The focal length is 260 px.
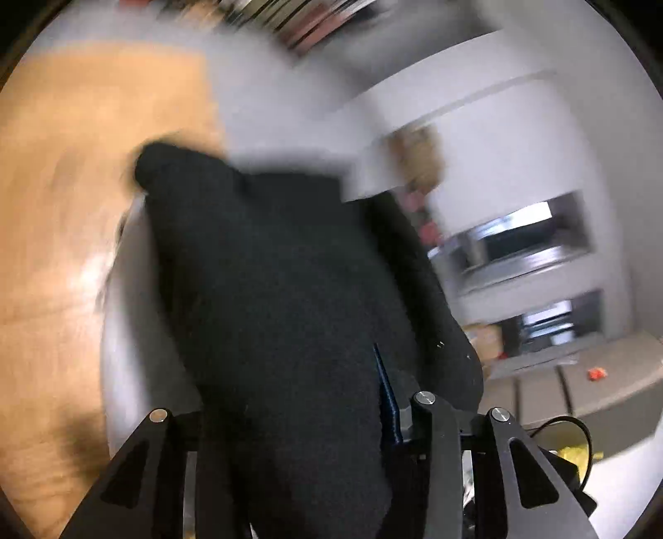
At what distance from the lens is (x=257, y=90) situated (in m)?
1.350

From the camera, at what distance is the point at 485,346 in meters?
2.716

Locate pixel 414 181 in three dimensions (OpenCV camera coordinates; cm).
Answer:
(112.2, -138.0, 301.7)

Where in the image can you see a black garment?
[269,290]

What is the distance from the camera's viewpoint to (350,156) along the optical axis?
2169 millimetres

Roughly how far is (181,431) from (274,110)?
1.888 meters

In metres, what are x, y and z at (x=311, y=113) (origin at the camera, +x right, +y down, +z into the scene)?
(-0.142, -1.499, 1.844)

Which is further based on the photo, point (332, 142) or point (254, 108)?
point (332, 142)

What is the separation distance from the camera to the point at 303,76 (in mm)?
1990

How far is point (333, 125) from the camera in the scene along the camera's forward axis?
82.97 inches

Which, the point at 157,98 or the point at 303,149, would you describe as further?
the point at 303,149

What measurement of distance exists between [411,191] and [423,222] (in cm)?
44.3

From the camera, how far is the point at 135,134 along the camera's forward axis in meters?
0.261

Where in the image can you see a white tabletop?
[129, 311]

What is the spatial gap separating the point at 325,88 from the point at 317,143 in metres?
1.339

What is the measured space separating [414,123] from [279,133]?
90.01 inches

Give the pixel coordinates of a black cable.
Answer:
(590, 452)

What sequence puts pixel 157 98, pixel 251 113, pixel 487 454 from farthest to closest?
pixel 251 113, pixel 157 98, pixel 487 454

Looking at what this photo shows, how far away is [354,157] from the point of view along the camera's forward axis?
2.244 meters

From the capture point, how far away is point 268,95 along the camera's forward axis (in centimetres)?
143.2
